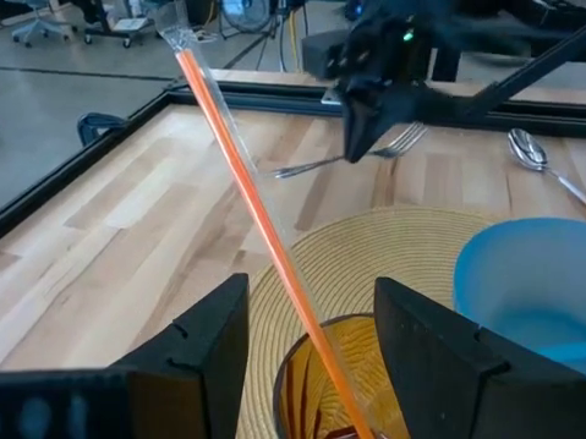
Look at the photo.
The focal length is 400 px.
alignment move for the orange straw seen at x=237, y=162?
Options: right: 3.2 cm, up: 1.6 cm | left: 3.2 cm, up: 1.6 cm
left: 3.2 cm, up: 1.6 cm
